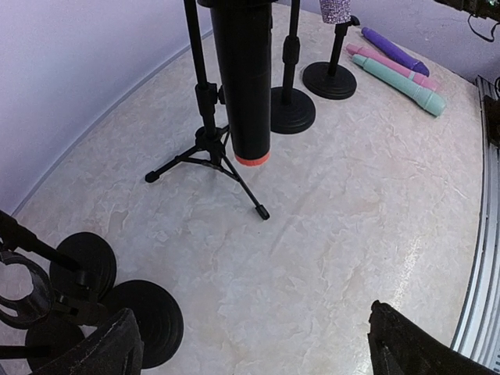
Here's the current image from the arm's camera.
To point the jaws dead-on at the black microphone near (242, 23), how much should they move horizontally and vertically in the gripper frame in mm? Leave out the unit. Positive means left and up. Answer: +5, +110
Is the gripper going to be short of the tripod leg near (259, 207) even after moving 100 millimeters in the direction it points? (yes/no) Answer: yes
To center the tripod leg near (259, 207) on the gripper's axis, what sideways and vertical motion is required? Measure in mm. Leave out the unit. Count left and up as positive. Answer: -12, -95
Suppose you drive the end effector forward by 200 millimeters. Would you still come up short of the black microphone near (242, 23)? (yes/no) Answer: no
